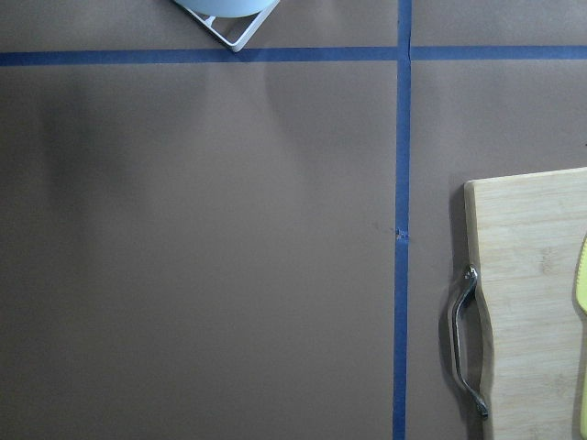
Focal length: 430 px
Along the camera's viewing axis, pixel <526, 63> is 308 mm out.
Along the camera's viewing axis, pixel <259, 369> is 323 mm out.
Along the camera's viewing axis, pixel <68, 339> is 321 mm out.
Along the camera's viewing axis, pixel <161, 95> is 311 mm out.
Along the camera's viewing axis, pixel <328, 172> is 314 mm out.
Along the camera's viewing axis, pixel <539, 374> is 307 mm out.
